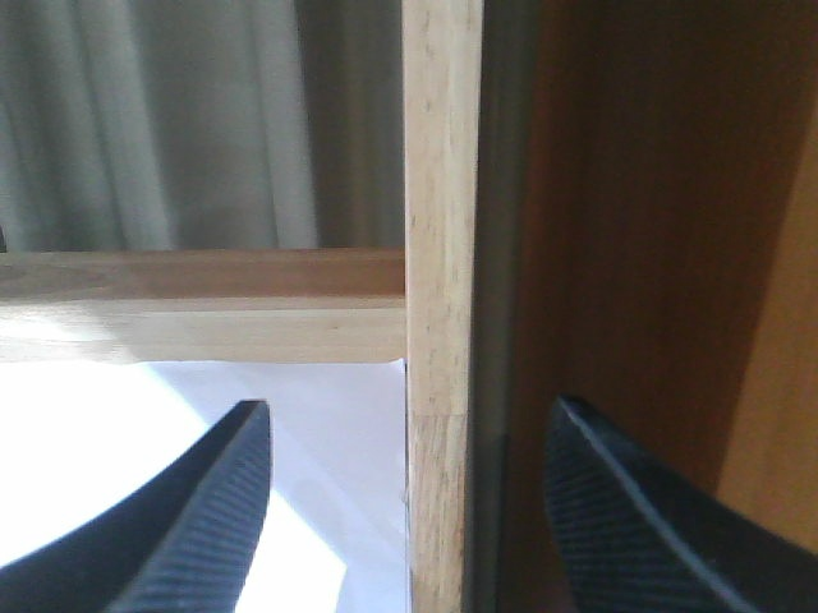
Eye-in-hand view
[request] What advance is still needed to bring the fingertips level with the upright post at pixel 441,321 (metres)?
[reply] 0.015 metres in the pointing direction.
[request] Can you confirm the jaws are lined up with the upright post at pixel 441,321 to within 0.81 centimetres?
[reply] no
